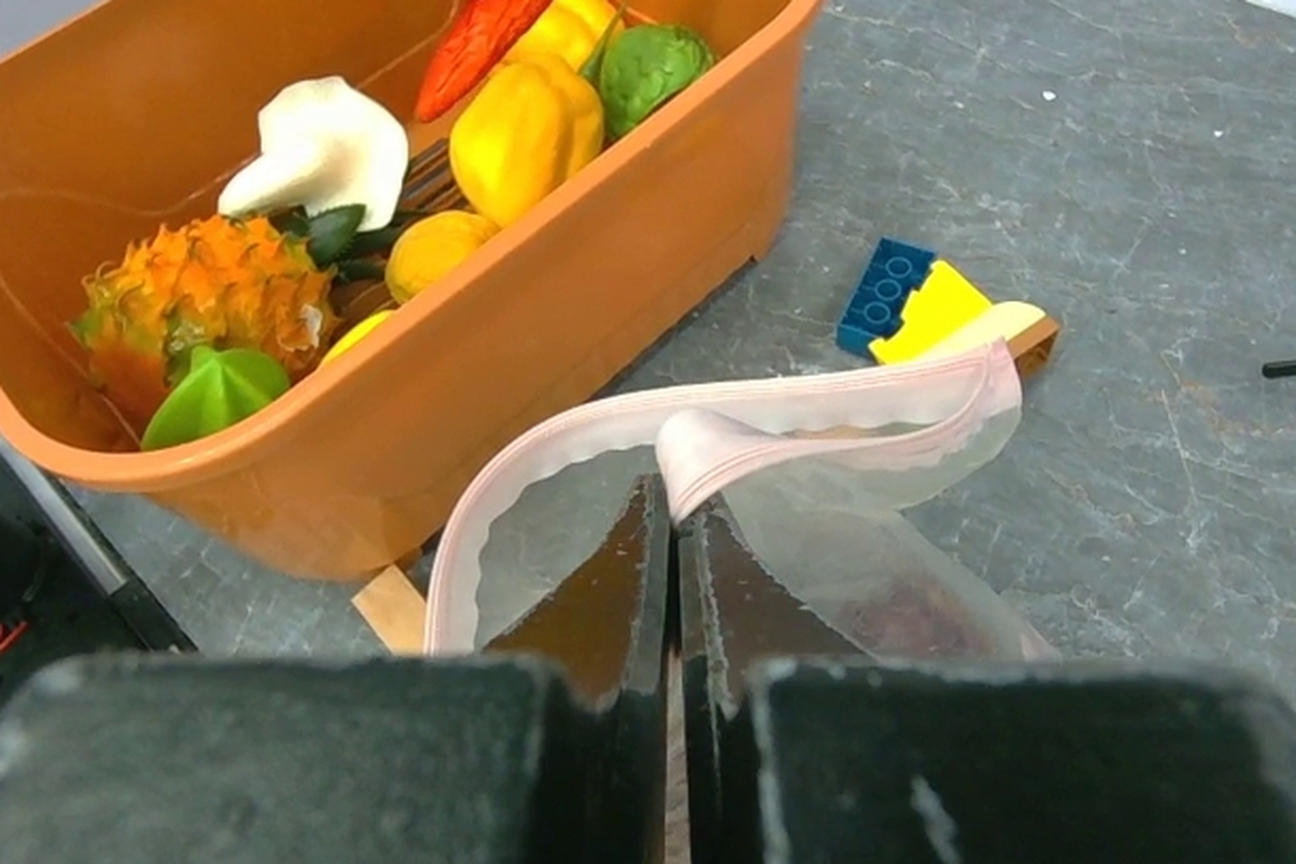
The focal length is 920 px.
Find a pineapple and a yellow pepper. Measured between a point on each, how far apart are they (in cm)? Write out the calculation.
Pineapple: at (217, 285), depth ≈ 39.3 cm
Yellow pepper: at (523, 141), depth ≈ 45.2 cm
Difference in the image plane ≈ 14.4 cm
Depth difference = 45.2 - 39.3 = 5.9 cm
Distance = √(difference in the image plane² + depth difference²) = √(14.4² + 5.9²) = 15.6 cm
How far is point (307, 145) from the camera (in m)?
0.450
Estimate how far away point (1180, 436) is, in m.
0.436
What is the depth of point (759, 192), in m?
0.450
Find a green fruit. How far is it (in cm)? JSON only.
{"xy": [655, 58], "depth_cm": 48.0}
